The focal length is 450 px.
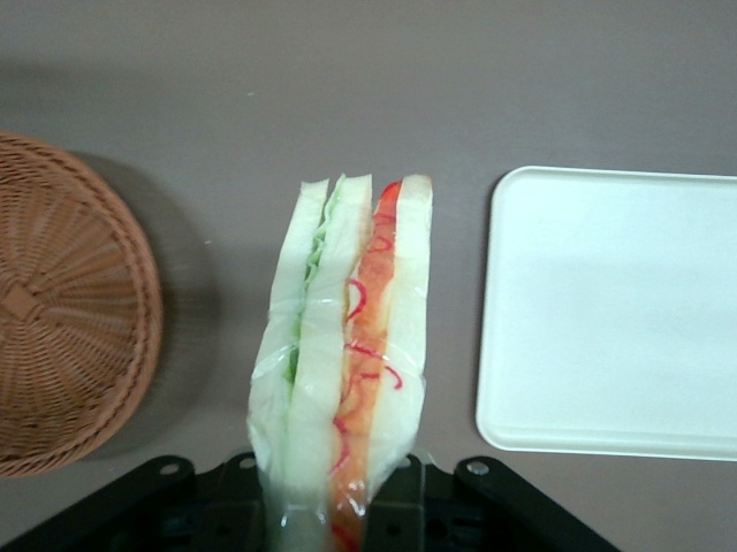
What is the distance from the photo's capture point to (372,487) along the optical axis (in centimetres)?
10.6

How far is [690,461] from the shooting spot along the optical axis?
16.93 inches

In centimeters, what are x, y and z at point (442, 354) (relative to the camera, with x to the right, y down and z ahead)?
(6.8, 6.9, 42.5)

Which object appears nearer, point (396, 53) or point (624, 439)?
point (396, 53)

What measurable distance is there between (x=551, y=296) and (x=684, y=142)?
18.4cm

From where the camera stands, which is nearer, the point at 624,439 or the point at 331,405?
the point at 331,405

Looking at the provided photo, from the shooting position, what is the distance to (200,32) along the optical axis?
40.2 cm

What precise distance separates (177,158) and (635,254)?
434mm

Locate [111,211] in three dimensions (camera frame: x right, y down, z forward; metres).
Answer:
(-0.209, -0.057, 0.357)

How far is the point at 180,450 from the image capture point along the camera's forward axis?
435mm

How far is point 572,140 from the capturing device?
406 millimetres

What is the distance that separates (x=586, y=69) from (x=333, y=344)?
40.2 centimetres

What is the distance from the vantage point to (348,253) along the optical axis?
14.8cm

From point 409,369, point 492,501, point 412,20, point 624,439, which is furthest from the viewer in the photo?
point 624,439

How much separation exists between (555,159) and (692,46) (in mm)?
153

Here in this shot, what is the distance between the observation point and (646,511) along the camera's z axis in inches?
17.14

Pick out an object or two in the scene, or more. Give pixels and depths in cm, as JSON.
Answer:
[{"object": "basket", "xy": [63, 304], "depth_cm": 40.5}, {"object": "sandwich", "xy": [343, 358], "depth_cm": 12.3}, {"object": "tray", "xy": [616, 312], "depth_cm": 41.8}]

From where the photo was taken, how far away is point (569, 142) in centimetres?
40.6
